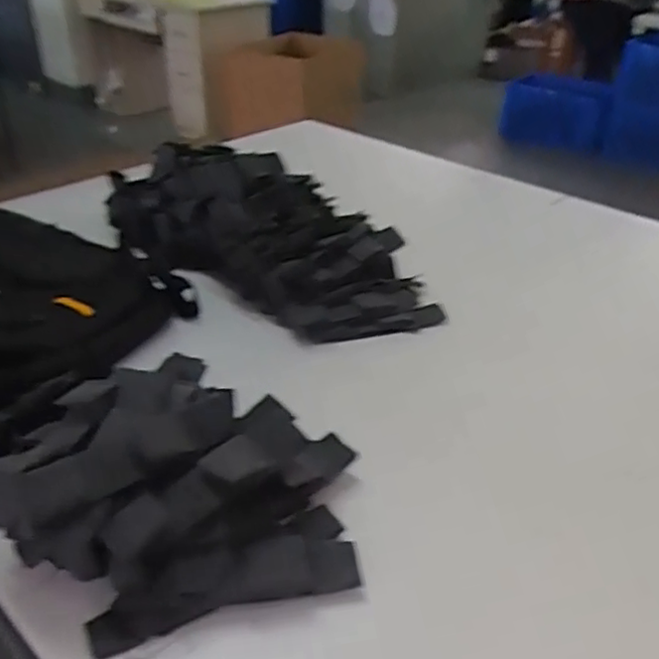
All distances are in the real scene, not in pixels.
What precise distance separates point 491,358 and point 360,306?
0.20m

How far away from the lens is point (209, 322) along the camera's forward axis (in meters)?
1.03

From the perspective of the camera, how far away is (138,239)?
1.27 metres

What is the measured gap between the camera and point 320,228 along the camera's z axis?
105.9 cm

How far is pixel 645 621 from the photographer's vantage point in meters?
0.81

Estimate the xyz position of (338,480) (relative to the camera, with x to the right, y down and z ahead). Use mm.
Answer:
(10, 155, 696)

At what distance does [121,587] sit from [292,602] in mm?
141

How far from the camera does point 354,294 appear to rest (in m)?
0.99

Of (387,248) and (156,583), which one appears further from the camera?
(387,248)

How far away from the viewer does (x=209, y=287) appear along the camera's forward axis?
1.13 meters

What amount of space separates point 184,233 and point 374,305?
0.36m

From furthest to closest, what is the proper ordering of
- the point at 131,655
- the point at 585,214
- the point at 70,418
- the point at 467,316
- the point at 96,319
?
the point at 585,214 > the point at 467,316 > the point at 96,319 > the point at 70,418 > the point at 131,655

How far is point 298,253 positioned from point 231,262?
0.347 ft

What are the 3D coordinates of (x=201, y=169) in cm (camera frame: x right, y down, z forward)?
(-22.2, -27.9, 118.5)

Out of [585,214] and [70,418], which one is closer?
[70,418]

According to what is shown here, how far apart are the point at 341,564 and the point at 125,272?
0.55 metres

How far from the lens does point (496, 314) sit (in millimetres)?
1025

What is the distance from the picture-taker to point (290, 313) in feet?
3.31

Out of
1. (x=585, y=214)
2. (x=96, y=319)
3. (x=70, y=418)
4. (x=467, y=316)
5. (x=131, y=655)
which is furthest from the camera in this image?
(x=585, y=214)

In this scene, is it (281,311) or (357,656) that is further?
(281,311)

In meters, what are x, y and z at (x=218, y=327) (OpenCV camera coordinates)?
(-0.165, -0.004, 1.014)

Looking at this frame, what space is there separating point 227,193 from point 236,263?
0.583 ft

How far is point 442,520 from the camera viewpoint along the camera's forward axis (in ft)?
2.73
